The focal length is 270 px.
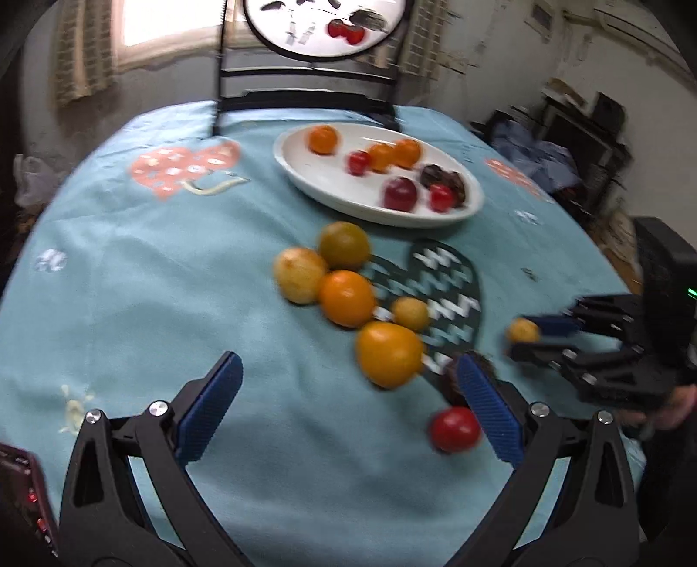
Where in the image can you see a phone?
[21,493]

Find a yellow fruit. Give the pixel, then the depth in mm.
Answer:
(299,274), 169 mm

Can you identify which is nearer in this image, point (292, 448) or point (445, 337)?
point (292, 448)

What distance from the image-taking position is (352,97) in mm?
453

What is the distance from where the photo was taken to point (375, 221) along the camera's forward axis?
23.6 cm

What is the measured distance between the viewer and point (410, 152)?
0.331m

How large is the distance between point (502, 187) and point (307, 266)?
38.8cm

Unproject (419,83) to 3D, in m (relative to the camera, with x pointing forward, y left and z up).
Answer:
(0.962, -0.323, 0.878)

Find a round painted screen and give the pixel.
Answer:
(304, 26)

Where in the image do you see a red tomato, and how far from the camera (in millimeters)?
(454,429), 122 millimeters

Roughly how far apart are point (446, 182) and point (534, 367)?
0.704ft

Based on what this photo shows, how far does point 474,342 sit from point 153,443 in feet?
0.681

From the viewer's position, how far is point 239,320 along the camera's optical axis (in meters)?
0.166

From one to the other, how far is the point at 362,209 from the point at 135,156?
13.30 inches

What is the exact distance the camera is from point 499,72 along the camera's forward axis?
3.156ft

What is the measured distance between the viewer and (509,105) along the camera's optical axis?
3.642 feet

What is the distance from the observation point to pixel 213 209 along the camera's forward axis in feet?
0.755

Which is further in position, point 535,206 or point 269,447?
point 535,206

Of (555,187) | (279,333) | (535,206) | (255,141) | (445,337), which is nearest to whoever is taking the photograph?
(279,333)

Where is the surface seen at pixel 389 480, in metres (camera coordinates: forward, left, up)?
(0.115, -0.023, -0.113)

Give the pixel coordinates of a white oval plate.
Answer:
(313, 174)

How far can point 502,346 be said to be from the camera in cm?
19.0
